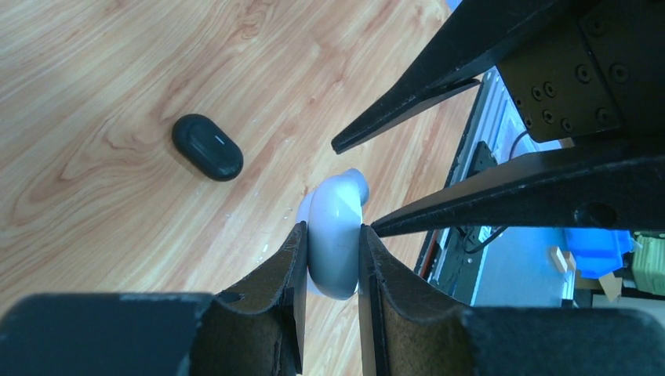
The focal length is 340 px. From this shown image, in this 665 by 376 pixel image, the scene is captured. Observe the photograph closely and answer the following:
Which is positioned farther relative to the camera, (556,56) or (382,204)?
(382,204)

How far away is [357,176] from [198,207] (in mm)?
199

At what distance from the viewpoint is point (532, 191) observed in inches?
3.89

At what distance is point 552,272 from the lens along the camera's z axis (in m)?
0.821

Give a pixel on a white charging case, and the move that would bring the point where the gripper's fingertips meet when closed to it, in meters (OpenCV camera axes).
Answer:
(337,236), offset (0.001, 0.000, -0.017)

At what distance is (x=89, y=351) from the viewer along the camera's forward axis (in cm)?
3.0

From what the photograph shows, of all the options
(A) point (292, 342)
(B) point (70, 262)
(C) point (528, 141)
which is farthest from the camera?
(C) point (528, 141)

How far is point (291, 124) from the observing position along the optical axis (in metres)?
0.373

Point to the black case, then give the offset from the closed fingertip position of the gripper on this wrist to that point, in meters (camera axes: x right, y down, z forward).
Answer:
(208, 146), offset (-0.109, -0.056, 0.137)

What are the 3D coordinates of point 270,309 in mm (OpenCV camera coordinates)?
(-13, 22, 64)

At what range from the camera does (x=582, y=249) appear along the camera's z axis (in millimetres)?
879

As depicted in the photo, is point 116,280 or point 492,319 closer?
point 492,319

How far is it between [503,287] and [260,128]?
0.557 m

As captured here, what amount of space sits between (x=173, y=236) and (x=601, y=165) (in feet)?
0.941

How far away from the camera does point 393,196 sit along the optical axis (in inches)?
18.50

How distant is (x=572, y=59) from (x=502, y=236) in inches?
24.71

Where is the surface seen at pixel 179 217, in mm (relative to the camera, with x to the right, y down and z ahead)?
(-135, 22, 287)

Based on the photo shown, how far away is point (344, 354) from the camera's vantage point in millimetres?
383

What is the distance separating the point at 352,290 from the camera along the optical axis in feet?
0.443
